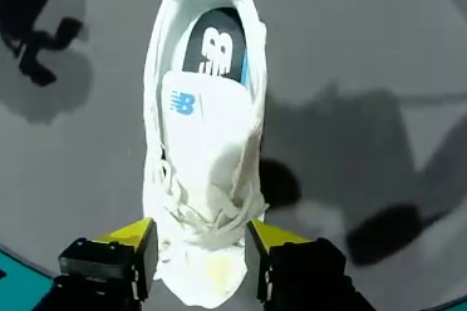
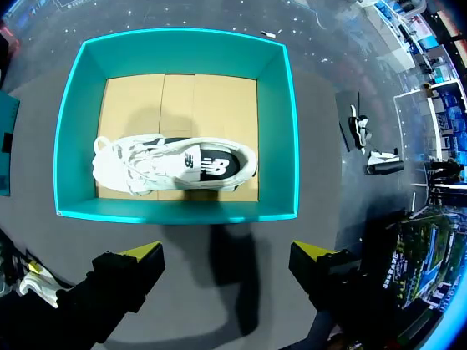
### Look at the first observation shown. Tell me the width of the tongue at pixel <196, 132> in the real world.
Something like 0.054m.

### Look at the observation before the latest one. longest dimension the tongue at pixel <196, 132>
It's 0.099m long.

